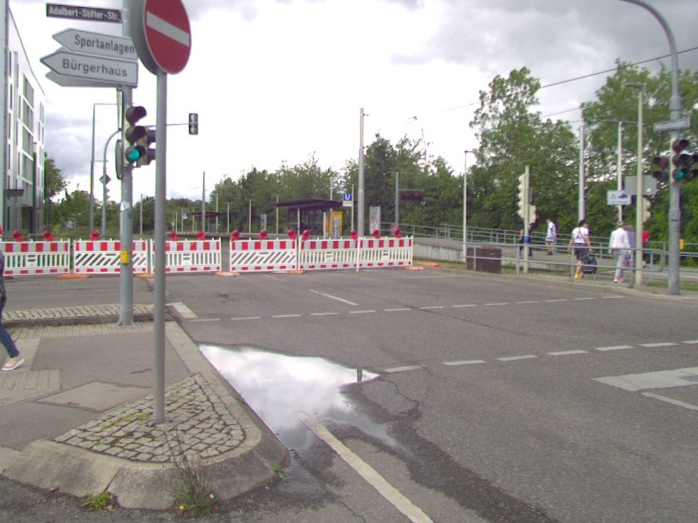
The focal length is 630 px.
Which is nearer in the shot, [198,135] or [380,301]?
[380,301]

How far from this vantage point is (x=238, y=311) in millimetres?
11375

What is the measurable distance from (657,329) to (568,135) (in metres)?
33.7

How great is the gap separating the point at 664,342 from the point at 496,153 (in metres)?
41.5

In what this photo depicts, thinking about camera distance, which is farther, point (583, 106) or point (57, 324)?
point (583, 106)

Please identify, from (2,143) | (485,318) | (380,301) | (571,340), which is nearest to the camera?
(571,340)

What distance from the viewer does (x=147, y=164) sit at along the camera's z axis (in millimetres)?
9038

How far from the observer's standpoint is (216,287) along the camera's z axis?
16.0 meters

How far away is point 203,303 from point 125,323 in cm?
373

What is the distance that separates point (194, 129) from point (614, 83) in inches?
950

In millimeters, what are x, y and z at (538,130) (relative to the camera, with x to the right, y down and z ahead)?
(13173, -8952, 45208)

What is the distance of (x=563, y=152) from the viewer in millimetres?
41071

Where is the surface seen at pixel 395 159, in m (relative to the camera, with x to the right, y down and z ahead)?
(4.40, -9.62, 61.18)

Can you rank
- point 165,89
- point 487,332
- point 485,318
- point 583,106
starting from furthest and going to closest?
point 583,106
point 485,318
point 487,332
point 165,89

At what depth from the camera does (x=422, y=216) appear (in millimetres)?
54609

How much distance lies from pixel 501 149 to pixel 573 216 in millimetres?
16738

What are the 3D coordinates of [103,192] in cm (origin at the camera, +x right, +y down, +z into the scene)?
(-1060, -287, 2620)

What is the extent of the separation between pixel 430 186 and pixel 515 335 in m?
43.8

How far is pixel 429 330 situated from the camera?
31.0 feet

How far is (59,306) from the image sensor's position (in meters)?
11.9

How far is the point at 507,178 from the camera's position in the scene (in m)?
43.9

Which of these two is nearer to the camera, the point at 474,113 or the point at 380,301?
the point at 380,301

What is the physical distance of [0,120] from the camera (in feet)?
86.3
